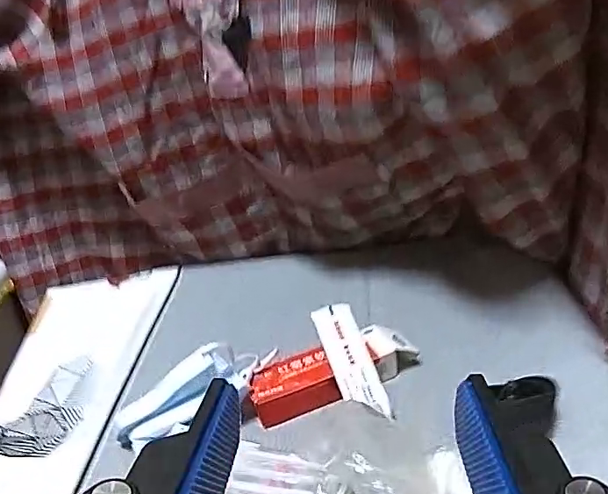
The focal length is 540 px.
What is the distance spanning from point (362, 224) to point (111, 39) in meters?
0.318

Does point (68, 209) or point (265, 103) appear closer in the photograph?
point (265, 103)

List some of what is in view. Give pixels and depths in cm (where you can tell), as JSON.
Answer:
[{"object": "pale blue face mask", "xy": [170, 397], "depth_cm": 34.2}, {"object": "white printed strip", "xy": [350, 361], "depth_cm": 35.8}, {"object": "crumpled clear plastic wrapper", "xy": [398, 476]}]

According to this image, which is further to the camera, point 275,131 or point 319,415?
point 275,131

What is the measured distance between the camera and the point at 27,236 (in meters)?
0.599

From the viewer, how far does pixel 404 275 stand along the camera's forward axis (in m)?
0.499

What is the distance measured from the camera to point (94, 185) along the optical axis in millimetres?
610

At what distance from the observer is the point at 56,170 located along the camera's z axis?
0.599m

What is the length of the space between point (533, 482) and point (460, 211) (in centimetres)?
46.2

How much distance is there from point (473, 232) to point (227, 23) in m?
0.319

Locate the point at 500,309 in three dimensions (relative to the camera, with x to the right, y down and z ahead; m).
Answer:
(0.162, 0.051, 0.424)

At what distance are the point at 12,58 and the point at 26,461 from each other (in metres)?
0.399

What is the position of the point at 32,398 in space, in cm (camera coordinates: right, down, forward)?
(-23.3, 12.6, 40.5)

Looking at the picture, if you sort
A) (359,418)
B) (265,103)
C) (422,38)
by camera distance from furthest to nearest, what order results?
(265,103), (359,418), (422,38)

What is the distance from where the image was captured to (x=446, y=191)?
0.487 meters

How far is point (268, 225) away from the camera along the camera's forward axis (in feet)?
1.816

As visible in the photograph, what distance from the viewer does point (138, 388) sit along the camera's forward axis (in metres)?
0.407

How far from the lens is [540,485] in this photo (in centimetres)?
7.5
